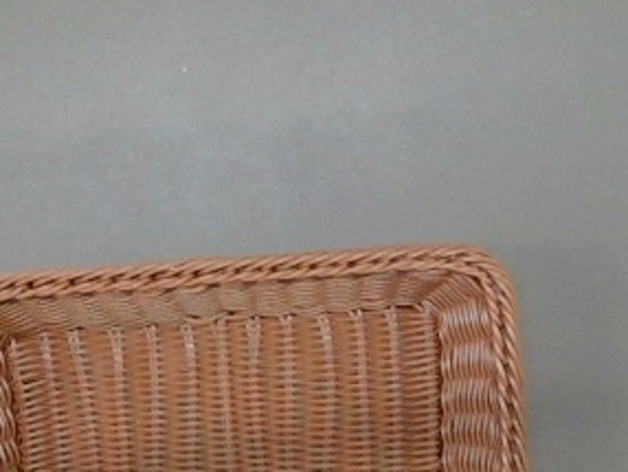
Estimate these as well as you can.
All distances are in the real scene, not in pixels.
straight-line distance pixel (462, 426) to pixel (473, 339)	5.8 cm
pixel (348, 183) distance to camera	54.7 cm
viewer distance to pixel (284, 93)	54.7 cm
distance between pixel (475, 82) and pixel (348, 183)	10.0 cm
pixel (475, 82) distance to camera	55.4 cm
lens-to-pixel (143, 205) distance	53.9 cm
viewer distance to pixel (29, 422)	52.2 cm
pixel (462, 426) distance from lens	52.3 cm
